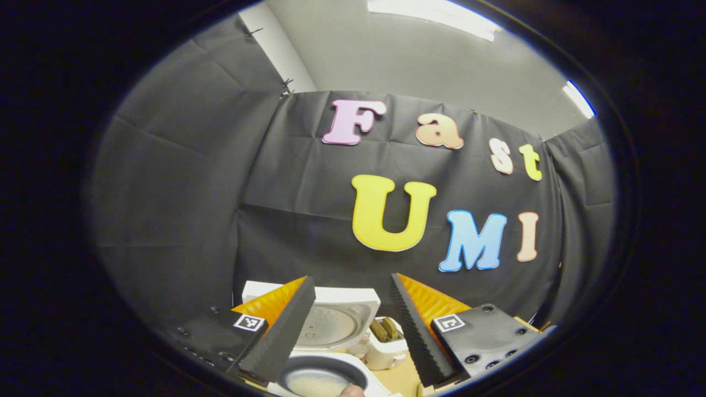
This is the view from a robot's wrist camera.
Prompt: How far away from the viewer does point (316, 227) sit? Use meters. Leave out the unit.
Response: 0.728

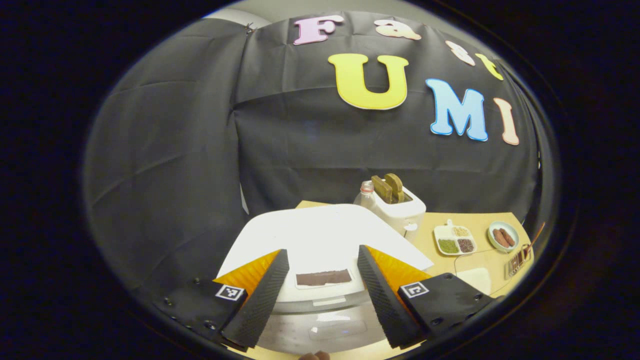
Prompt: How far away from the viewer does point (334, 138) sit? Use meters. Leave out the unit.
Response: 0.651

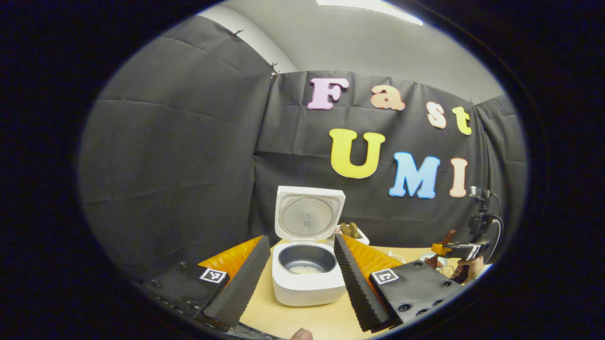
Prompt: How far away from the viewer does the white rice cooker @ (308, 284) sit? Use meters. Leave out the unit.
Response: 0.303

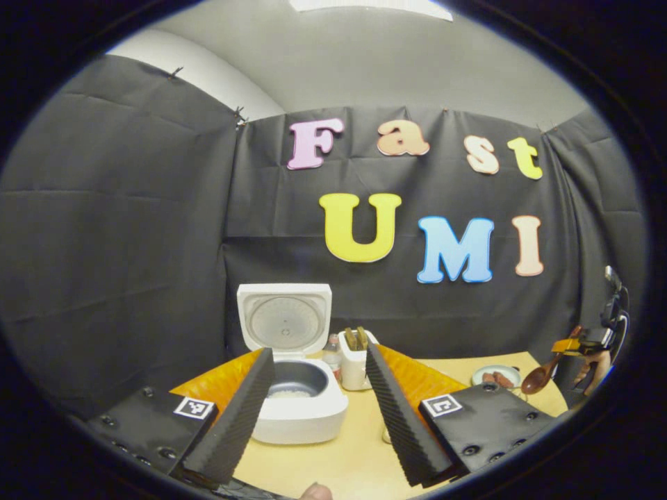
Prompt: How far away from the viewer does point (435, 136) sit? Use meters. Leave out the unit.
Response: 0.899

